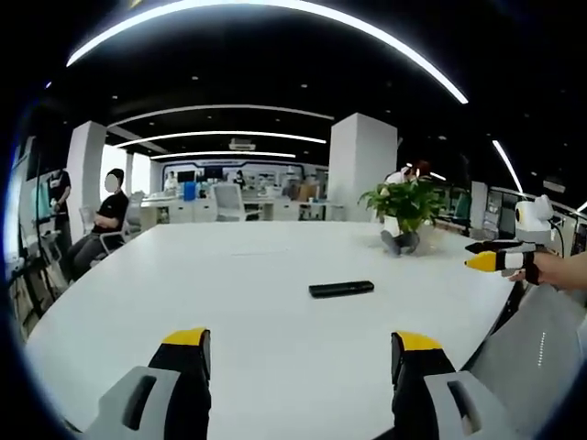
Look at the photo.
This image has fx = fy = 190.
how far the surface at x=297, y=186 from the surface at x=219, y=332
340.1 cm.
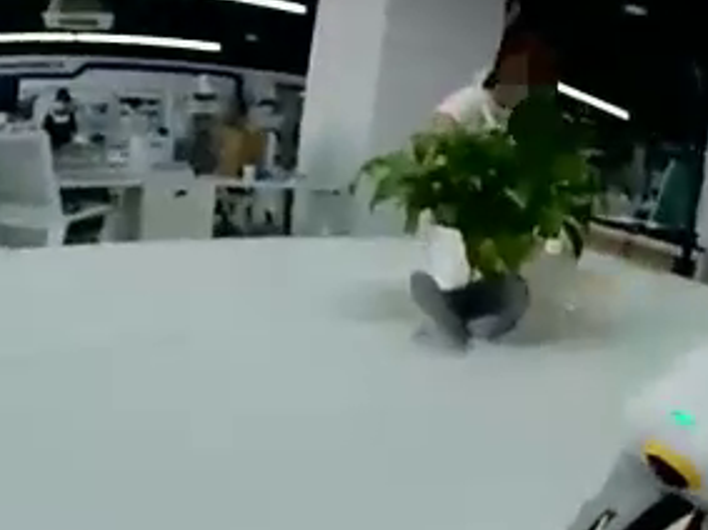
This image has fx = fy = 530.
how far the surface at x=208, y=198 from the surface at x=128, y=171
63.0 cm.
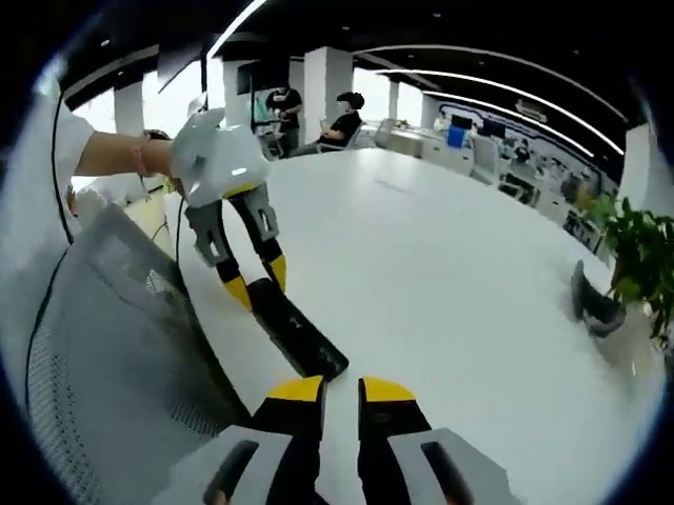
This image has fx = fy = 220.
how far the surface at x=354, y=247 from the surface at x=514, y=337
28.0 cm.
